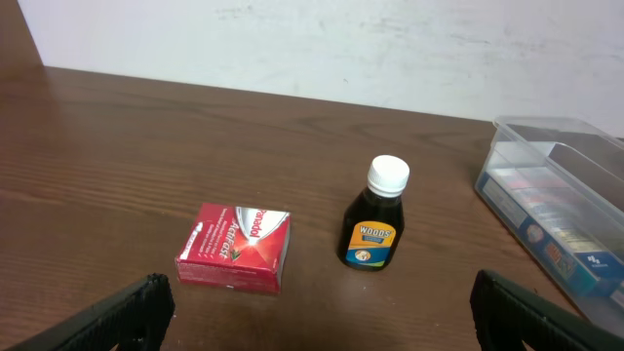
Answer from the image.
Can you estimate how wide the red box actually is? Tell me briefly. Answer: Measured across, the red box comes to 8.3cm.
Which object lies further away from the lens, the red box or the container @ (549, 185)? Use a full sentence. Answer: Measured from the camera, the farther of the red box and the container @ (549, 185) is the container.
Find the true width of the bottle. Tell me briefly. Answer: For the bottle, the width is 4.6cm.
